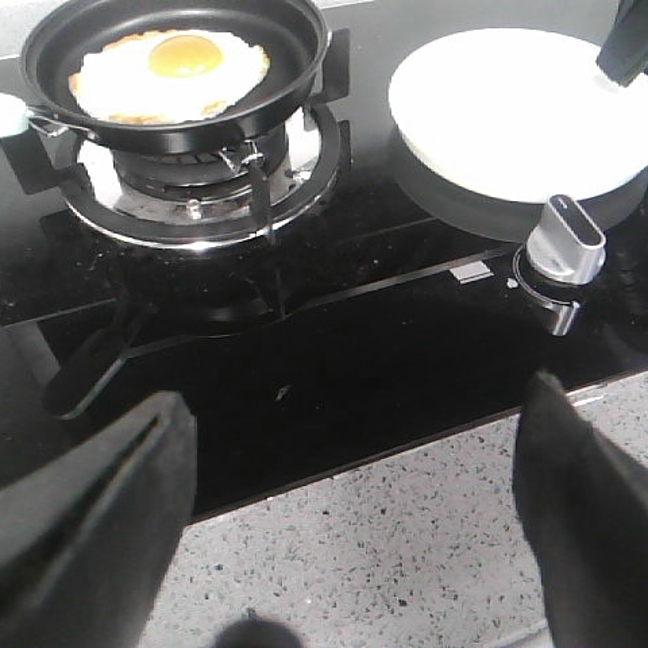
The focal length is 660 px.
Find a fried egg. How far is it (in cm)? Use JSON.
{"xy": [178, 74], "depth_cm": 36.9}
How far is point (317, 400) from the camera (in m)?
0.315
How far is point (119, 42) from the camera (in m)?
0.393
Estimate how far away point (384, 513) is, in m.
0.282
